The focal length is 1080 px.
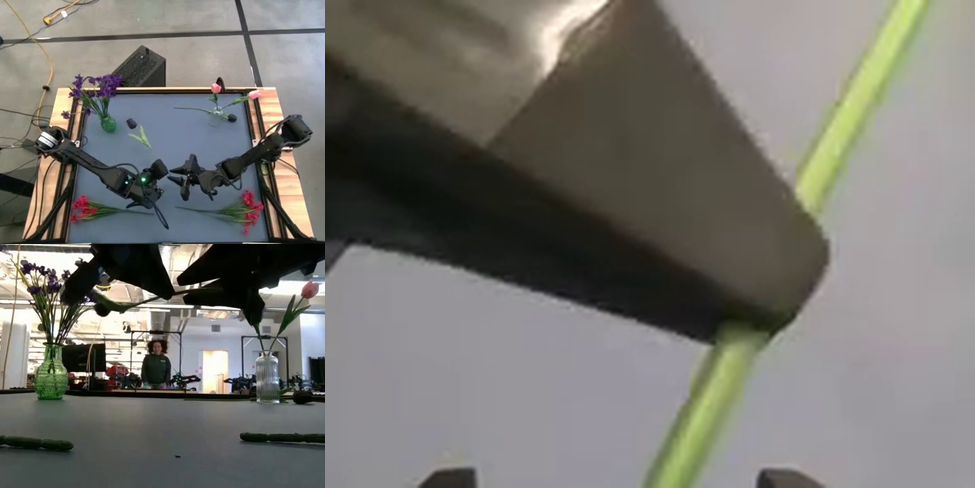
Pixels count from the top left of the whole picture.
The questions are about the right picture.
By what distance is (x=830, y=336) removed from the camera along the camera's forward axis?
12.95 inches

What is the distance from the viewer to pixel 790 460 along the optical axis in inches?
11.67

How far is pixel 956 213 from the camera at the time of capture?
359 mm

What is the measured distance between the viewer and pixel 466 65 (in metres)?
0.11

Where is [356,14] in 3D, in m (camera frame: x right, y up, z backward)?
(-0.030, 0.023, -0.107)

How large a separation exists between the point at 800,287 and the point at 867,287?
230 millimetres

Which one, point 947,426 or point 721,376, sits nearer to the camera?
point 721,376

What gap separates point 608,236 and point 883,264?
0.818 feet

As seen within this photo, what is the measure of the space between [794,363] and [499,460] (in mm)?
94

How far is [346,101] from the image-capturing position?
105 millimetres

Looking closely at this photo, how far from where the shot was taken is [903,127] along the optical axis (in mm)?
401

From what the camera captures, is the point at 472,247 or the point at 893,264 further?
the point at 893,264

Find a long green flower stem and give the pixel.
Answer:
(900, 21)

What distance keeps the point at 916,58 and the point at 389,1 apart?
0.35 metres

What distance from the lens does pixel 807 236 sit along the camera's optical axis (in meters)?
0.12

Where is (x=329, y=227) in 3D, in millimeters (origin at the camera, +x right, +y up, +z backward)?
(-40, 2, -131)

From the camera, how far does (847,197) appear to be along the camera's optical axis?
1.240ft
